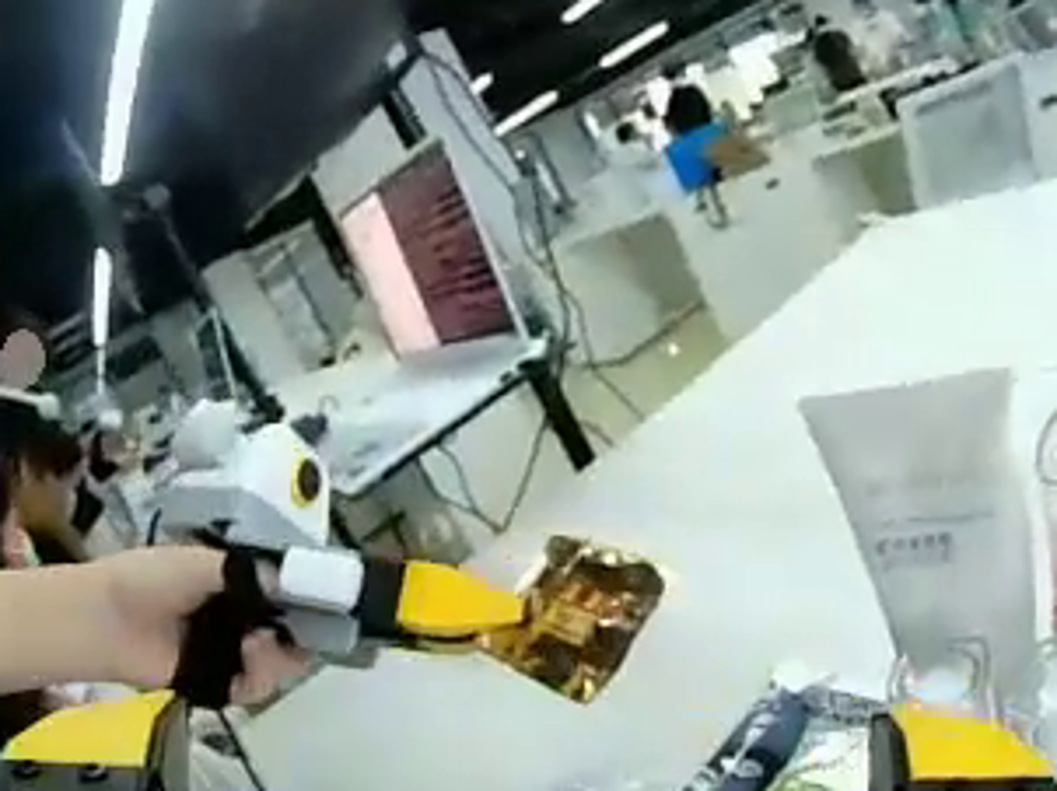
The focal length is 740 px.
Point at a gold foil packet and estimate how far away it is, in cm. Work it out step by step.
Location: (593, 593)
Endpoints: (536, 678), (615, 549)
Span in the image = sqrt((615 - 536)^2 + (678 - 549)^2) = 151 px
True span ≈ 5.6 cm
Depth = focal length * true span / span in the image = 740 * 5.6 / 151 = 27.4 cm
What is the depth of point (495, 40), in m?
5.209
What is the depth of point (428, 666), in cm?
53.3
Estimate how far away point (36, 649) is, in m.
0.279
